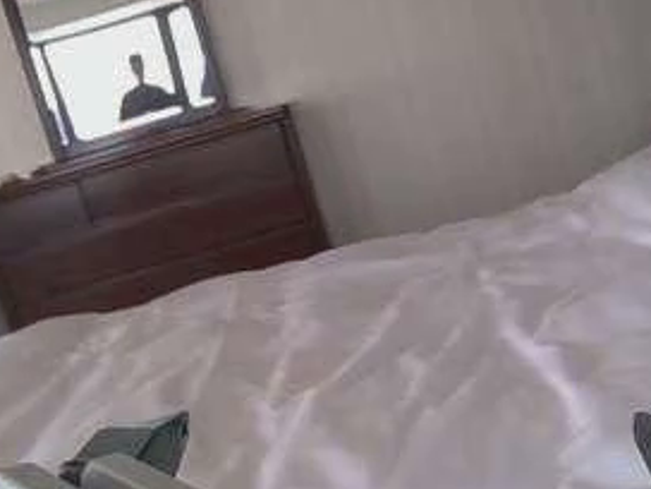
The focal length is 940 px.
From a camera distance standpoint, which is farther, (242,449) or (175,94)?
(175,94)

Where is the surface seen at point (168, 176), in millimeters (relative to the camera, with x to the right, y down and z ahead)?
(-520, -229, 3153)

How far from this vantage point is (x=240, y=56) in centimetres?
354.5

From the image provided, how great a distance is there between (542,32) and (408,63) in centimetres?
53.1

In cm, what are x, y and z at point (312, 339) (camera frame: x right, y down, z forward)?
(-1.6, 12.0, 120.4)

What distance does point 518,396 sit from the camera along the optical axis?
0.830 meters

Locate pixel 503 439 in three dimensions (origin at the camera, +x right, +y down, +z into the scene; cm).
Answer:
(14.6, 15.9, 76.3)

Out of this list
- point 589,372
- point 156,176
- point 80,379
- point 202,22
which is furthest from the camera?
point 202,22

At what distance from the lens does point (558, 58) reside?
3563 millimetres

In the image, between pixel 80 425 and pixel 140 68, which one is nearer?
pixel 80 425

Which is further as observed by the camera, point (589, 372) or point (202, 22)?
point (202, 22)

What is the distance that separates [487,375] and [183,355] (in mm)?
504

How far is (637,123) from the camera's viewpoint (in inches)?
141.93

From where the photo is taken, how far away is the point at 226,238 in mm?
3190

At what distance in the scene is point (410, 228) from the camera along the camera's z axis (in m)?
3.654

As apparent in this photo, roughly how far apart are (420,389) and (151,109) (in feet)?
9.218

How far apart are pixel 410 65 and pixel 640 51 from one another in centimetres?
89.7

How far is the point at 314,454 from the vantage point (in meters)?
0.816

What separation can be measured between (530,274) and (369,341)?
259 mm

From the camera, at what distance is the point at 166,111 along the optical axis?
3542 mm

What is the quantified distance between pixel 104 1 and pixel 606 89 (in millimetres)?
1935

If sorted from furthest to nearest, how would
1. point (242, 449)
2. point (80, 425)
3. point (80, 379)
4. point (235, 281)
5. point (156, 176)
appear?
point (156, 176)
point (235, 281)
point (80, 379)
point (80, 425)
point (242, 449)

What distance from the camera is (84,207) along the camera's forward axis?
10.378 feet
